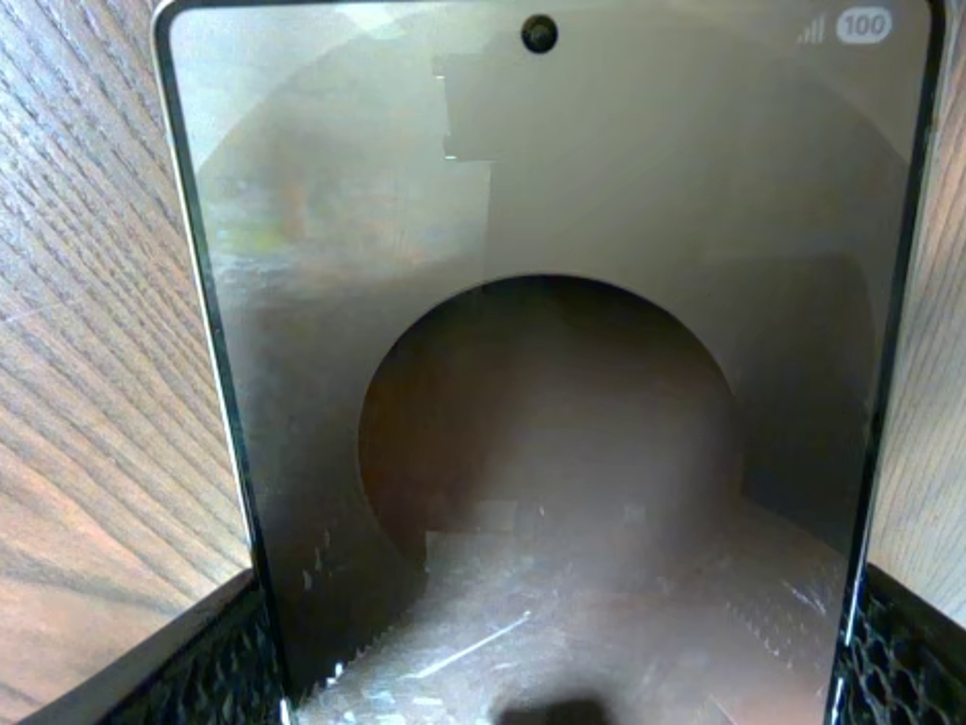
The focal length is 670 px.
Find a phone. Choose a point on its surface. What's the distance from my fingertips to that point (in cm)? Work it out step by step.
Where the fingertips would meet: at (544, 608), depth ≈ 9.5 cm
Phone: at (553, 204), depth ≈ 7.3 cm
Forward = object depth − fingertip depth = 7.3 − 9.5 = -2.2 cm
Right of the fingertips ≈ 0.1 cm
Down from the fingertips ≈ -5.2 cm
Total distance = √(forward² + right² + down²) = √((-2.2)² + 0.1² + (-5.2)²) = 5.6 cm
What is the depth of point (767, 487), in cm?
8.2
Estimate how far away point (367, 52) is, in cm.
6.9
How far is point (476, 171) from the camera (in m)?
0.072
